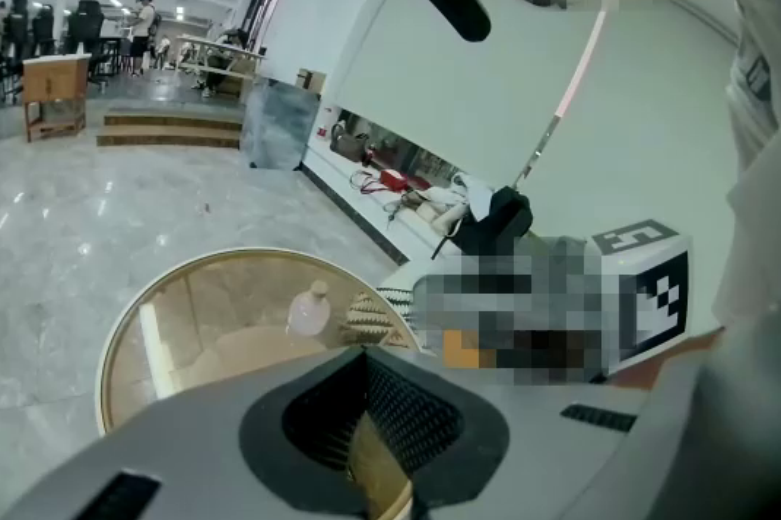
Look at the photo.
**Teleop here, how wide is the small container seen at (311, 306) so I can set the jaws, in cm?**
8

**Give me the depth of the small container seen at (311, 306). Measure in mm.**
379

